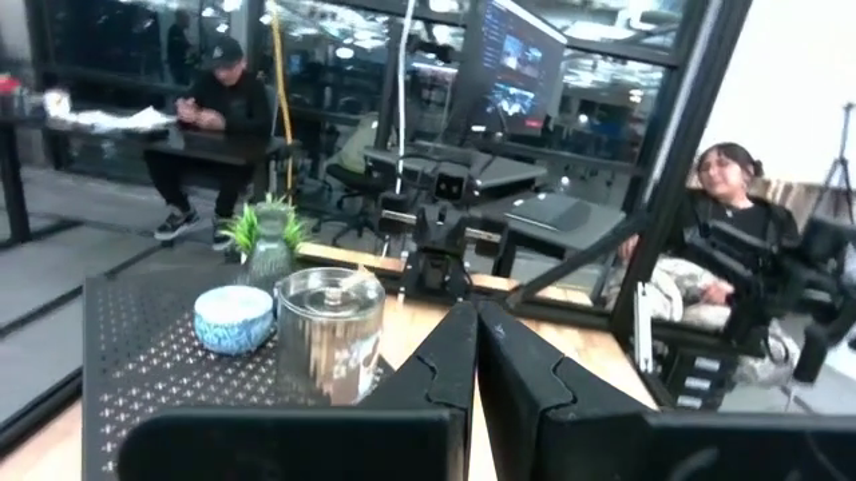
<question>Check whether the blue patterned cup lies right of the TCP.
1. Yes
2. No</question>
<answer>2</answer>
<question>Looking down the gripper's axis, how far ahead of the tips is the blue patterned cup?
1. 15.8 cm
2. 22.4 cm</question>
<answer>2</answer>
